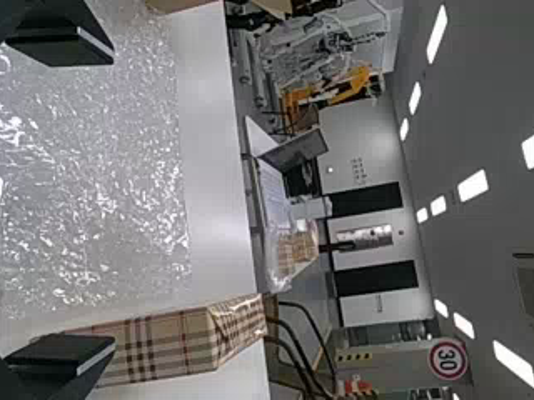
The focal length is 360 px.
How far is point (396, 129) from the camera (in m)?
10.19
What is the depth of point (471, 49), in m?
4.44
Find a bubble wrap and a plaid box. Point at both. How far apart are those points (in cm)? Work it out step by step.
Bubble wrap: pixel (89, 240), depth ≈ 23.6 cm
Plaid box: pixel (181, 344), depth ≈ 17.8 cm
Offset in the image plane ≈ 8.9 cm
Depth offset = 23.6 - 17.8 = 5.8 cm
Straight-line distance = sqrt(offset in the image plane^2 + depth offset^2) = sqrt(8.9^2 + 5.8^2) = 10.6 cm
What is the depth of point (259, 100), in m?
4.64
